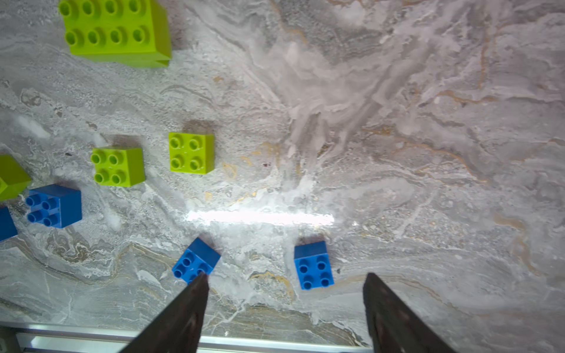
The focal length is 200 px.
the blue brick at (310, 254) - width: 0.03 m
